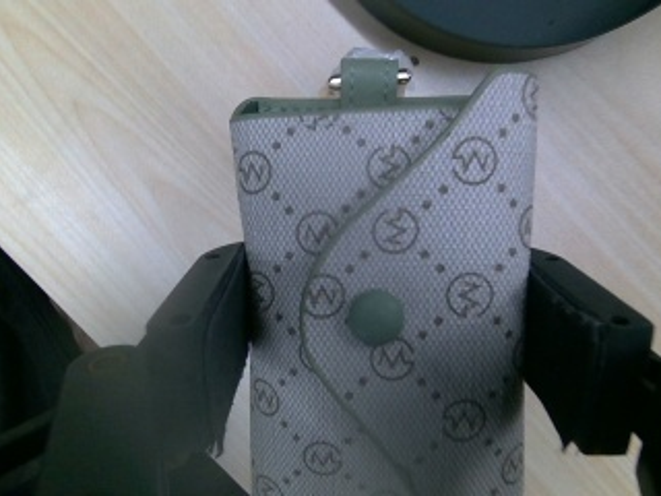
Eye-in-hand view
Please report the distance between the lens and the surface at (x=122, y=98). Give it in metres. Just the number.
0.180
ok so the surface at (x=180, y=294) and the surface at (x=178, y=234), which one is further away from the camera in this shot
surface at (x=178, y=234)
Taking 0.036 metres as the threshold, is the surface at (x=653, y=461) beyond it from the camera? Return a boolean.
True
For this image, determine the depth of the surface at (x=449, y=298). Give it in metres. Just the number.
0.080
